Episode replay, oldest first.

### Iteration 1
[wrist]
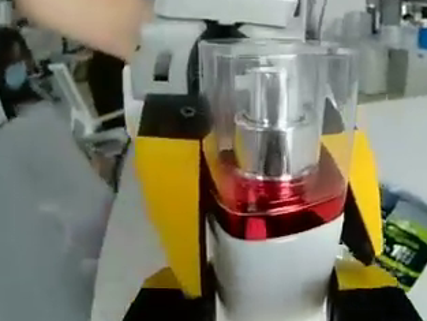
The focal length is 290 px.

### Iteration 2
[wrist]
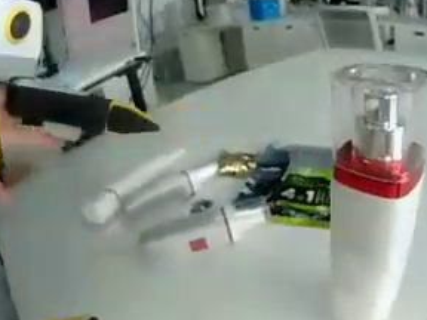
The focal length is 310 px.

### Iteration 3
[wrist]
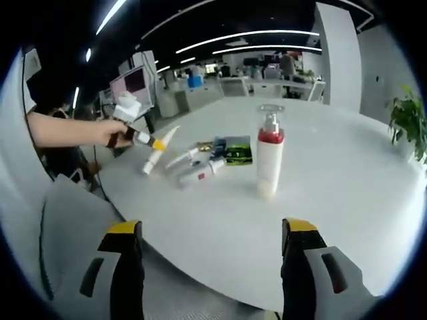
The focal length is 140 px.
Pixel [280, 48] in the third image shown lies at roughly 132.7 in from the camera.
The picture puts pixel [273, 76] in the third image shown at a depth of 133.4 in.
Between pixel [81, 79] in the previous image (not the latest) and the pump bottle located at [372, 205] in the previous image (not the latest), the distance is 24.7 in.
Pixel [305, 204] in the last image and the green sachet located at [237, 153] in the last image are 9.1 in apart.
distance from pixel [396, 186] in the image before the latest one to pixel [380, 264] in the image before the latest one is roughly 1.9 in
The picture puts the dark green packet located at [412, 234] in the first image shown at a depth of 10.1 in.
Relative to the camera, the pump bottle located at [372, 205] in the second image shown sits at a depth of 4.7 in.
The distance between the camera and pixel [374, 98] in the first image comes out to 124.3 in.
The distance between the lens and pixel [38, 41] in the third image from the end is 169.4 in.
